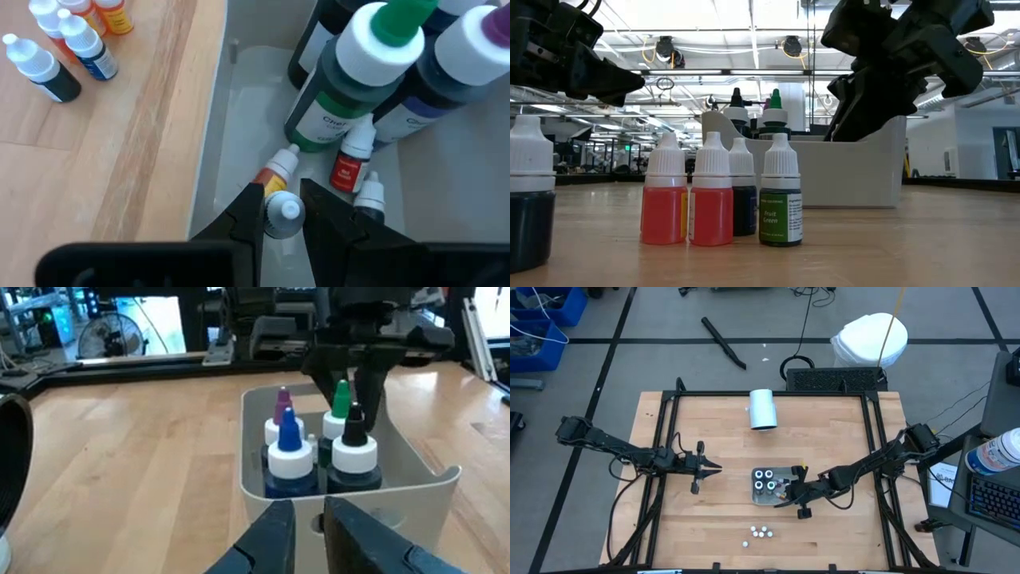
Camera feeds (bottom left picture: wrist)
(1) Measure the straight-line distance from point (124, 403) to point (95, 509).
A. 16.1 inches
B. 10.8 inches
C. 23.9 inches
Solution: B
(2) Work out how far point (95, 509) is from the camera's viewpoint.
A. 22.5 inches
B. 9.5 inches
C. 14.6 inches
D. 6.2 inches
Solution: C
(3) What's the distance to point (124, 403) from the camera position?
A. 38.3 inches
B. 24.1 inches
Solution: B
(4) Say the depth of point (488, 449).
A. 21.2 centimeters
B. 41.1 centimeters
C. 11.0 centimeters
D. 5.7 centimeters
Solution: B
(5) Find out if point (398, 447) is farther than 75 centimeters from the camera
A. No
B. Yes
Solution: A
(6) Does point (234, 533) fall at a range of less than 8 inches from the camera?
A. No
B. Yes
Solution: A
